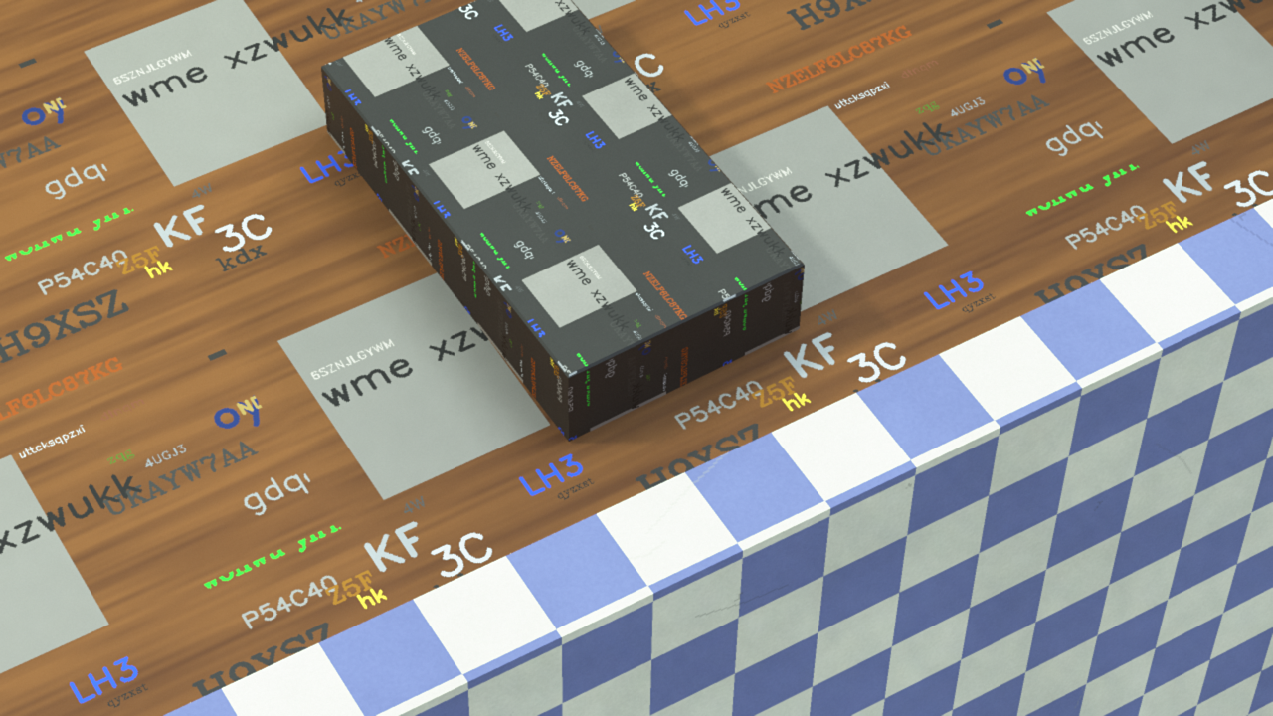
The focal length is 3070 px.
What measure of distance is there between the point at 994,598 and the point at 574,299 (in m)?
0.44

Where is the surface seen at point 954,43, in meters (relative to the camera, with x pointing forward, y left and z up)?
(1.169, -0.121, 0.120)

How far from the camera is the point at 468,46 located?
3.654ft

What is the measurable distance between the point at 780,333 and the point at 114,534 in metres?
0.24

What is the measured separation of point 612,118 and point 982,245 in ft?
0.46

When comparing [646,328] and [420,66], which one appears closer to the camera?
[646,328]

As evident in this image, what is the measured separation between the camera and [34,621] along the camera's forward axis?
99.5 centimetres

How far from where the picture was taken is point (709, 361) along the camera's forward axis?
3.472 ft

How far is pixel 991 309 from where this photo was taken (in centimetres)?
108.4

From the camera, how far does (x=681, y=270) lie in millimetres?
1046

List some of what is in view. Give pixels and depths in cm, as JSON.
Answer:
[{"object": "box", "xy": [562, 205], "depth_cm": 106.5}]

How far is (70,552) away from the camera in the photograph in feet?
3.32

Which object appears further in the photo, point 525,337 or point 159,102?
point 159,102

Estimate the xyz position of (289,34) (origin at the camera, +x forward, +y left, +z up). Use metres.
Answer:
(1.167, 0.132, 0.123)

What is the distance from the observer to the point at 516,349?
1050 millimetres

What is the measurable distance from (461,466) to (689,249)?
10.8 cm

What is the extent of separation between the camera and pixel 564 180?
107.2 cm

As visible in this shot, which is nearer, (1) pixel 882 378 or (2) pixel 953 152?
(1) pixel 882 378
